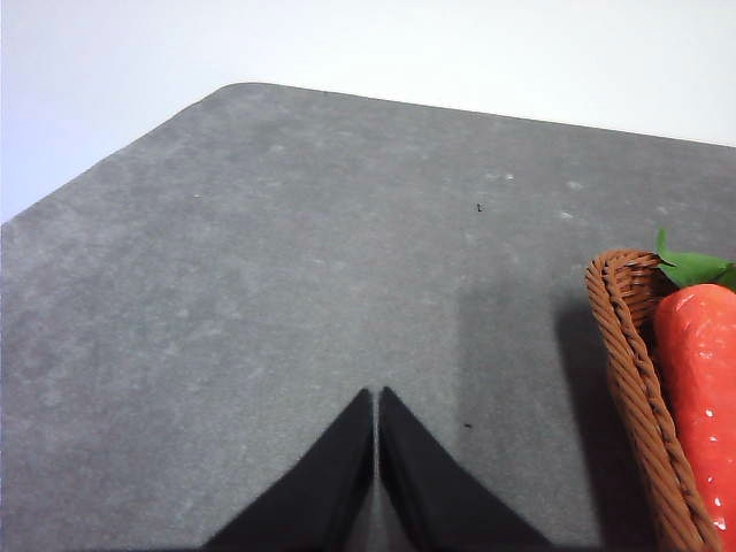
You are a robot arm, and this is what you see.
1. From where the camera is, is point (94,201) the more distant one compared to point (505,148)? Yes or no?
no
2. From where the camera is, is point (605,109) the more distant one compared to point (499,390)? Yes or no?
yes
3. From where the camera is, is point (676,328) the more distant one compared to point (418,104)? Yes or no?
no
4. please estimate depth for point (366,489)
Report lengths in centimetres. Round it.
10
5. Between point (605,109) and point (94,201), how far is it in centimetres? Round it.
61
